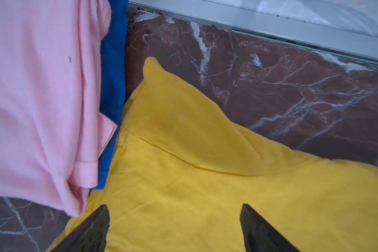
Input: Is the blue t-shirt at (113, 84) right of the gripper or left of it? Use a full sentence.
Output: With respect to the fingers, the blue t-shirt at (113, 84) is located on the left.
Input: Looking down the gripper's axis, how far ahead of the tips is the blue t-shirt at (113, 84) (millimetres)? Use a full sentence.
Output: The gripper's remaining advance to be level with the blue t-shirt at (113, 84) is 90 mm.
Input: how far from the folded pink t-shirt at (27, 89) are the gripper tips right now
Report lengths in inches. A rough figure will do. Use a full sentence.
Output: The folded pink t-shirt at (27, 89) sits 6 in from the gripper's fingertips.
